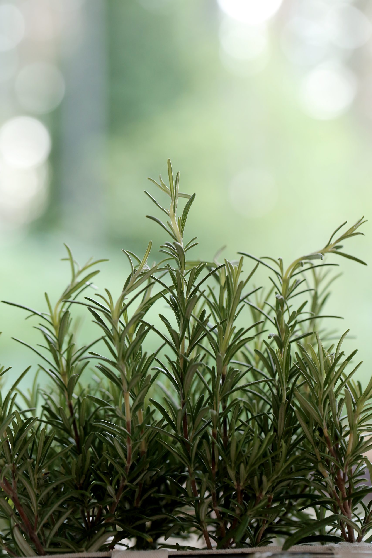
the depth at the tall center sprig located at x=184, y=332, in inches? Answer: ~10.1 inches
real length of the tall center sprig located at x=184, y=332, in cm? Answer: ~18.0 centimetres
